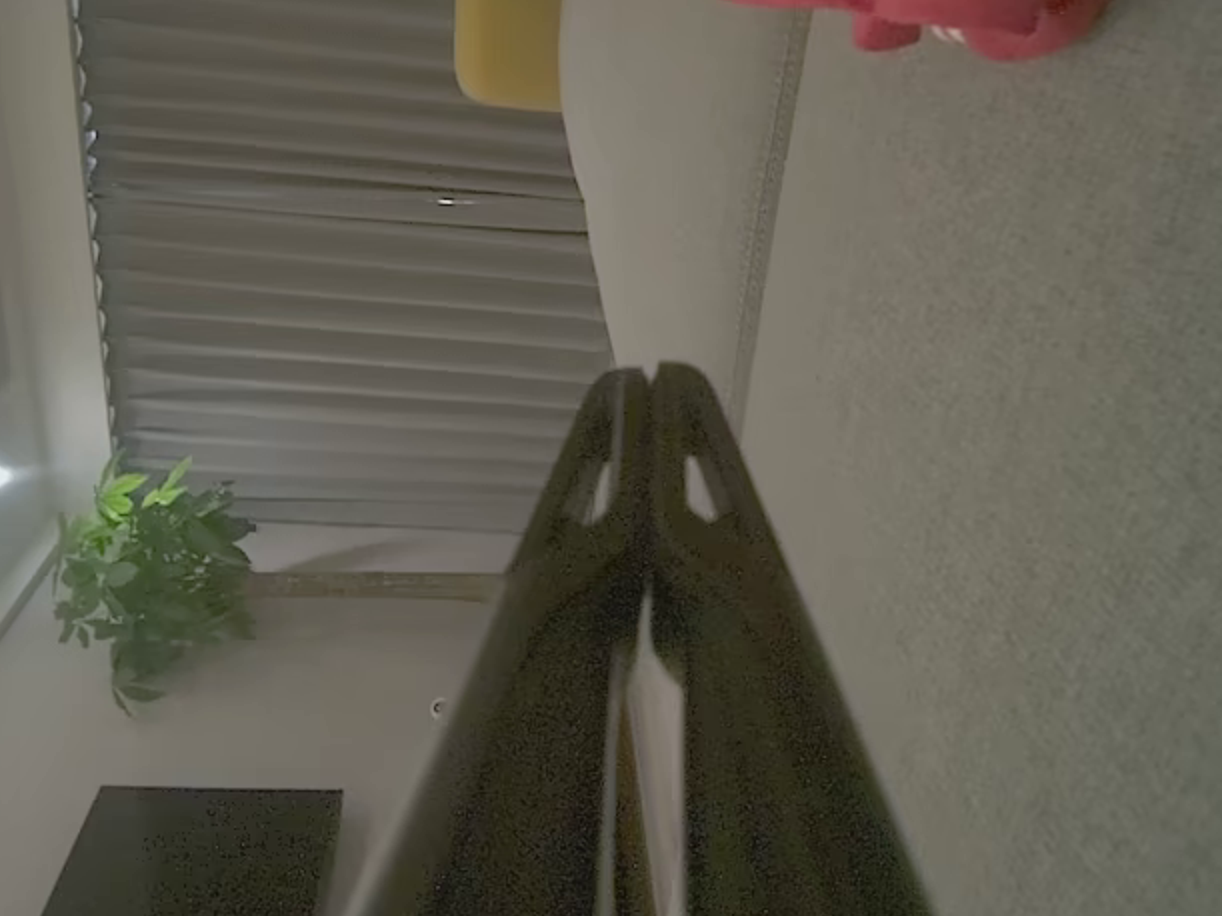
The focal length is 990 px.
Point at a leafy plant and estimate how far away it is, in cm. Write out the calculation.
Position in the image: (155, 567)
Endpoints: (62, 628), (227, 513)
Span in the image = √((227 - 62)² + (628 - 513)²) = 201 px
Actual span ≈ 74.4 cm
Depth = focal length × actual span / span in the image = 990 × 74.4 / 201 = 366.4 cm
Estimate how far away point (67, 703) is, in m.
3.34
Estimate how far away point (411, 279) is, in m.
4.11
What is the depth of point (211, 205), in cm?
390.0
